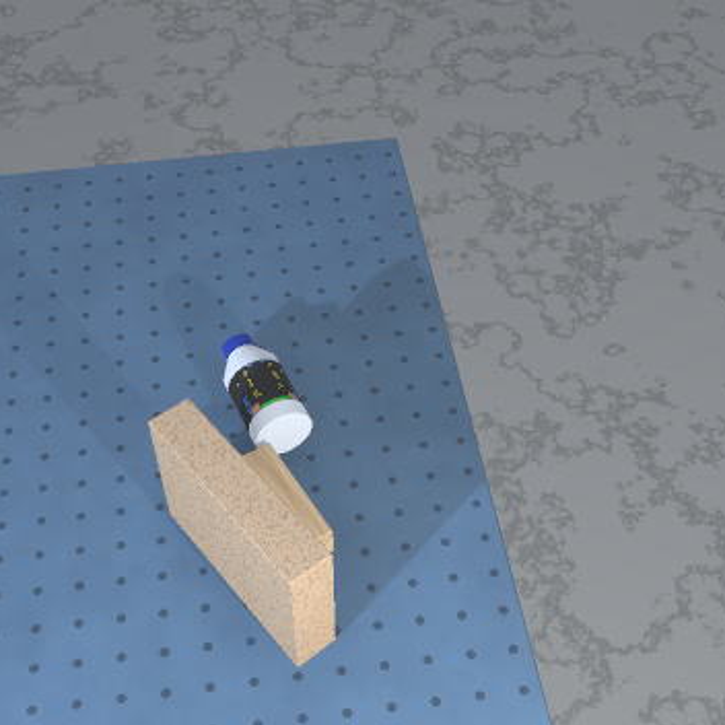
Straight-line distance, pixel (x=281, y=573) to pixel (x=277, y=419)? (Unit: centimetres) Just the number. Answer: 19.4
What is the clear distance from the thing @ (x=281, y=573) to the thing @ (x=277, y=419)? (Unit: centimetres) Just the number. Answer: 4.9
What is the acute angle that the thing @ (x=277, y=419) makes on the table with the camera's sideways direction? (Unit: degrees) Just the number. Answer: 65
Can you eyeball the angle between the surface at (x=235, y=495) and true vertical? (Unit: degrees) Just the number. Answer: 90
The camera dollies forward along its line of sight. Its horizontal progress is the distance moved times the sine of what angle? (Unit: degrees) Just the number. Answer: 40
